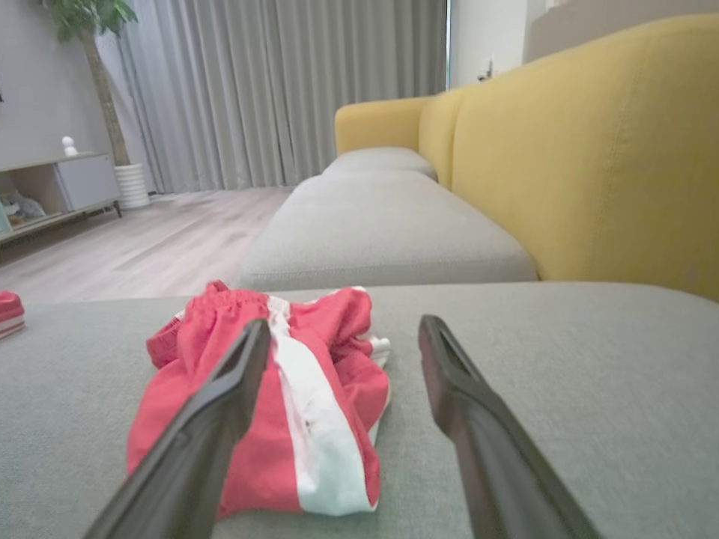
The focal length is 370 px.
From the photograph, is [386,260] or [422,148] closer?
[386,260]

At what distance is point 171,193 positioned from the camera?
377.9cm

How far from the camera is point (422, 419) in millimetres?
238

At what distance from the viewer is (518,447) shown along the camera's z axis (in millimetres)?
64

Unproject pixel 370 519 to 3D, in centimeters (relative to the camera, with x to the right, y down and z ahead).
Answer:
(0.6, 12.9, 17.9)

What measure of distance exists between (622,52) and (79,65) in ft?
12.20

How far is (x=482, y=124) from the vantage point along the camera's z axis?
1135 mm

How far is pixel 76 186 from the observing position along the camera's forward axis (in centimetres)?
237.2

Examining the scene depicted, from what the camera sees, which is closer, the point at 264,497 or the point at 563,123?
the point at 264,497

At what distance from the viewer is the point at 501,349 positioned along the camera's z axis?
1.025 feet

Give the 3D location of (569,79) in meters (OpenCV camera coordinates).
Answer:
(0.347, -0.313, 0.644)

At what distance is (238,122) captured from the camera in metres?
3.55

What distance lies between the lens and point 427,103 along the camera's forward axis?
2561 millimetres

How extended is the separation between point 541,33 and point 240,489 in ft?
5.88

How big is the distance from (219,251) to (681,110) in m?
1.78

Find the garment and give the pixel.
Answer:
(338, 352)

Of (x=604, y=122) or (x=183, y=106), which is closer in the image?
(x=604, y=122)

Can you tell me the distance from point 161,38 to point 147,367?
4034mm
